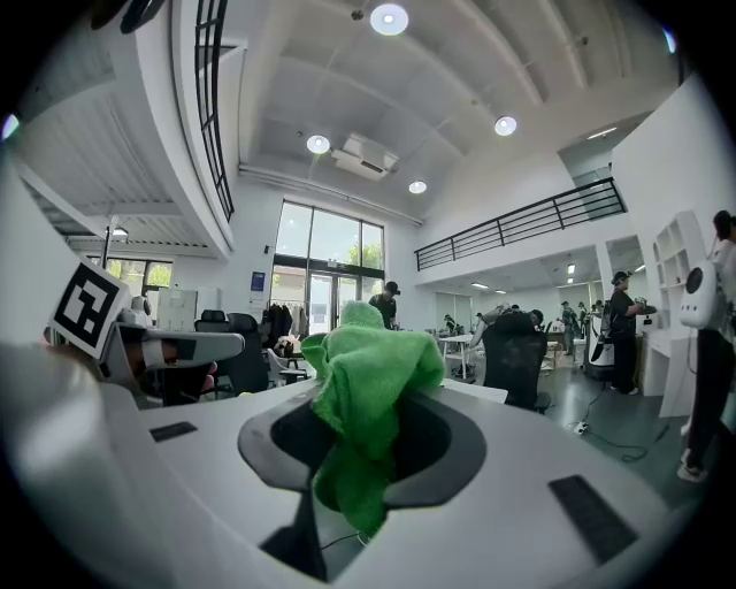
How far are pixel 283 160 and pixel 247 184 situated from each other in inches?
46.89

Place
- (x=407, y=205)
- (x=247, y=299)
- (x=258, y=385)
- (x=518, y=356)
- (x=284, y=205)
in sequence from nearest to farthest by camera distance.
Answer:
(x=518, y=356) → (x=258, y=385) → (x=247, y=299) → (x=284, y=205) → (x=407, y=205)

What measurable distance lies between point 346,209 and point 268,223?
237.7 cm

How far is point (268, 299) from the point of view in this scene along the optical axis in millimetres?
3801

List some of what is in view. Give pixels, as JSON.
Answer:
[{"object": "cloth", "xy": [365, 405]}]

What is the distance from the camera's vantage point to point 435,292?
21.034 ft

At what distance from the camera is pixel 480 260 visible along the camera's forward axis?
4068 millimetres

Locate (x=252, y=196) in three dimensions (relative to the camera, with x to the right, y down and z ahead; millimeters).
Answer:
(-3024, -2562, 3773)

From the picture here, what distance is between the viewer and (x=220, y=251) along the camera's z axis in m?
2.807

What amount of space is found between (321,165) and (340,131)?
1211mm

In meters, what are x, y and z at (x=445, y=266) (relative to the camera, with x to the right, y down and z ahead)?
(2.426, -0.815, 5.045)

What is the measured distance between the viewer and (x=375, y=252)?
5.800m

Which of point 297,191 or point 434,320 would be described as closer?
point 297,191

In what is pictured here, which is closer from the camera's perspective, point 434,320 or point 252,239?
point 252,239

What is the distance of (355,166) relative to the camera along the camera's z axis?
13.522ft

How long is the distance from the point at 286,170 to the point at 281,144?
73.5 cm

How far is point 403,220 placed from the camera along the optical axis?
6.198 meters

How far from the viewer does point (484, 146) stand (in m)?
3.638
